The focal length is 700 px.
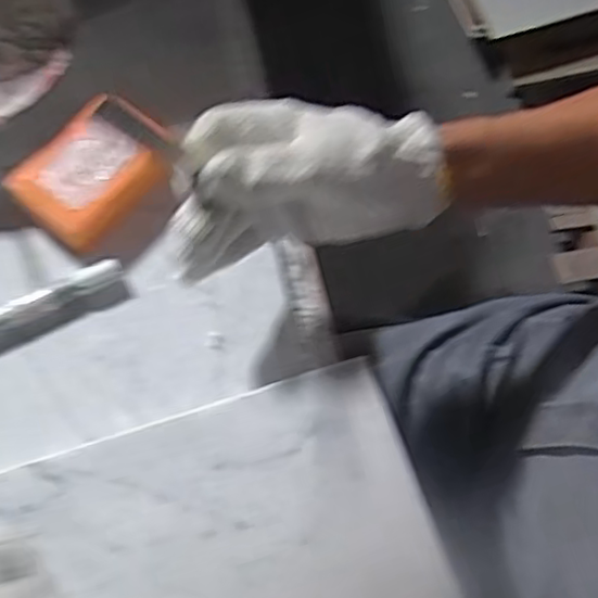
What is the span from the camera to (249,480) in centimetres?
37.1

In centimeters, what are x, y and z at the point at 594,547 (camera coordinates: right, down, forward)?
(15.5, 13.1, 34.9)

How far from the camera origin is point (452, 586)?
0.345 meters

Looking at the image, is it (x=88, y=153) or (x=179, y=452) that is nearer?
(x=179, y=452)

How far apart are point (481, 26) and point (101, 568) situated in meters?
1.465

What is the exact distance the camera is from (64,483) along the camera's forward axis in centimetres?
36.3

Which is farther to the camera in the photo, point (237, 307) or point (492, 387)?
point (492, 387)

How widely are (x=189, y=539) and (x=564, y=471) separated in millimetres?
212

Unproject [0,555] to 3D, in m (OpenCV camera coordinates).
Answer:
(-0.148, 0.128, 0.341)

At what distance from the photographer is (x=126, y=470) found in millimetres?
368

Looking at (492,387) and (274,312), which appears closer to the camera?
(274,312)

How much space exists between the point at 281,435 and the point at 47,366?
159mm

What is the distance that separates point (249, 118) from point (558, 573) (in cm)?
30.4

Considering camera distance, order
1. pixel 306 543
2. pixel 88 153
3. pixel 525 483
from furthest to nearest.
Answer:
1. pixel 88 153
2. pixel 525 483
3. pixel 306 543

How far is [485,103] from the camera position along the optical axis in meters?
1.539

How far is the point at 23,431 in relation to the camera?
0.422 metres

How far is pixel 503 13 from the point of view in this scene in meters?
1.545

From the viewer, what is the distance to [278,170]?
356 millimetres

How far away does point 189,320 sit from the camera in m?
0.450

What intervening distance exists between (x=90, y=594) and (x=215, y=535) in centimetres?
6.7

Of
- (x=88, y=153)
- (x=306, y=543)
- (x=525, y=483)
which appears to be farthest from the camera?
(x=88, y=153)

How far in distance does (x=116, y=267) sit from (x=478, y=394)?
0.878 ft

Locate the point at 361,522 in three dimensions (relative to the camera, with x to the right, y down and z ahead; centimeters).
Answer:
(3.4, 12.0, 36.1)
